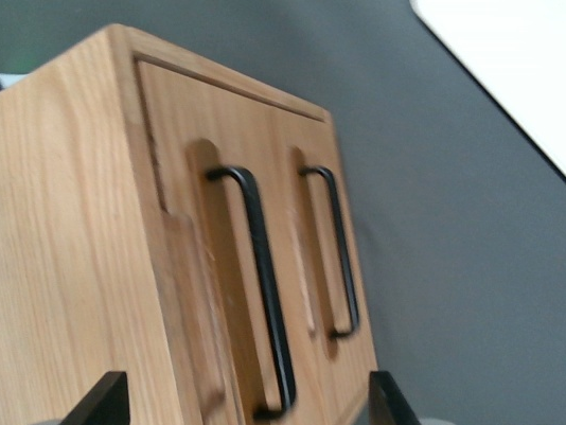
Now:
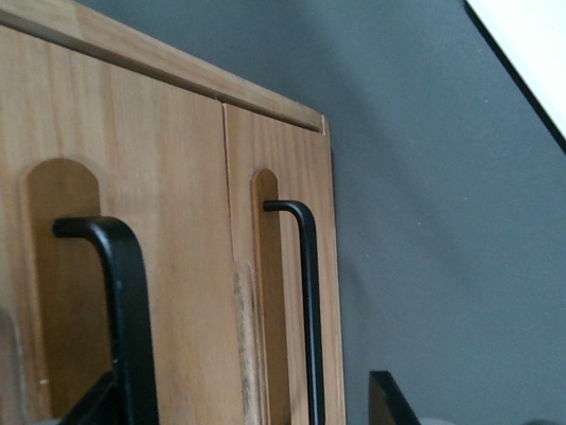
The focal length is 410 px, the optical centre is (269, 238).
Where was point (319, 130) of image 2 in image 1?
[324, 121]
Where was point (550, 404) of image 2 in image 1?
[520, 296]
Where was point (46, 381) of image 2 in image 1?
[214, 259]
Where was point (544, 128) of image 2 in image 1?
[486, 98]
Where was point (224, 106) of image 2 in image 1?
[267, 107]
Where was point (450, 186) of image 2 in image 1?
[427, 149]
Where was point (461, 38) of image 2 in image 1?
[420, 42]
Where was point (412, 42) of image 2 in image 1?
[386, 49]
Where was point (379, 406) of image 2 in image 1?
on the gripper
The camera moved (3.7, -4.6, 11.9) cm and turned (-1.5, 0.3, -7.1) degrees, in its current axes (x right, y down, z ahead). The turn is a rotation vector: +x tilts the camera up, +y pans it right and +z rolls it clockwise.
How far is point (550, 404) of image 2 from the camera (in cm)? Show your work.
In image 1: (520, 296)
Lens distortion: small
Corrected for the turn = (520, 296) rotated by (1.5, -0.3, 7.1) degrees = (508, 315)
Parallax in y = 315 - 404 = -89 px
Pixels from centre = 315 - 238 = 77 px
Depth = (focal length * move down - pixels from centre * move ahead) / parallax = (410 * (-4.6) - 77 * 11.9) / (-89) = (-1886 - 916.3) / (-89) = -2802.3 / (-89) = 31.5 cm
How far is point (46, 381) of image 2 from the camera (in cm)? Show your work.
In image 1: (214, 259)
Lens distortion: small
Corrected for the turn = (214, 259) rotated by (1.5, -0.3, 7.1) degrees = (210, 241)
Parallax in x = 210 - 46 = 164 px
Pixels from centre = 210 - 269 = -59 px
Depth = (focal length * move right - pixels from centre * move ahead) / parallax = (410 * 3.7 - (-59) * 11.9) / 164 = (1517 - (-702.1)) / 164 = 2219.1 / 164 = 13.5 cm
